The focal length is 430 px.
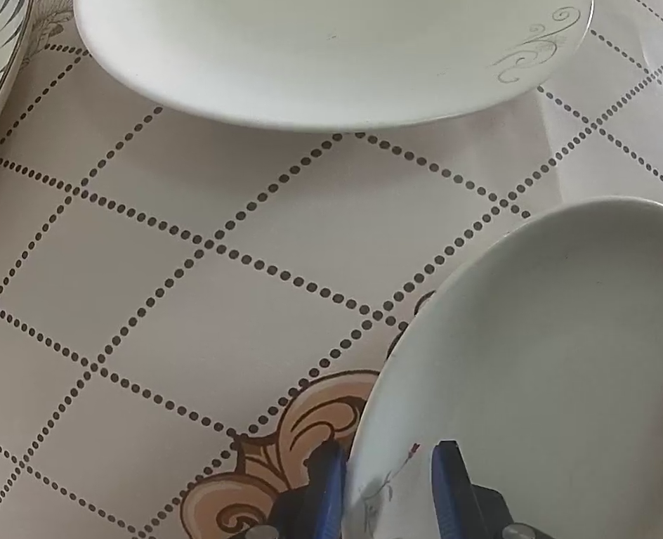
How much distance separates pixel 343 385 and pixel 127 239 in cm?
9.3

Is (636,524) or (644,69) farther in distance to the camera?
(644,69)

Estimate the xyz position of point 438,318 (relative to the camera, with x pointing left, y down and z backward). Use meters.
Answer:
(-0.028, 0.013, -0.111)

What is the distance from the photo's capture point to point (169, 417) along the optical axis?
137 millimetres

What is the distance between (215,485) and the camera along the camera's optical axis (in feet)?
0.44

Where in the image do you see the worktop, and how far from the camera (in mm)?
[116, 285], 141 mm

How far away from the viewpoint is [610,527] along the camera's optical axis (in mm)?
123

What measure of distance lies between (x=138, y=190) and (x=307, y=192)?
6.2cm

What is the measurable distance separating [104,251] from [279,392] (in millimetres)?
82

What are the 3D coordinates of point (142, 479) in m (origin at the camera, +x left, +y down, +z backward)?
(0.072, 0.073, -0.134)

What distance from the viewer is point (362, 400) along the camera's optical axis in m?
0.14

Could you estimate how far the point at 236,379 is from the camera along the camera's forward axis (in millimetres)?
139

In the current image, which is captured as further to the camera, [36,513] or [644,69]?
[644,69]

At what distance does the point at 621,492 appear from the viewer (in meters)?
0.13

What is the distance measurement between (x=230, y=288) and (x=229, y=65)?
0.270ft

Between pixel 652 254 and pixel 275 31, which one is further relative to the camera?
pixel 275 31

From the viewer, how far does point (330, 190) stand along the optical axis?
14.6cm

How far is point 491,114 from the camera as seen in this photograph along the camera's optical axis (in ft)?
0.49
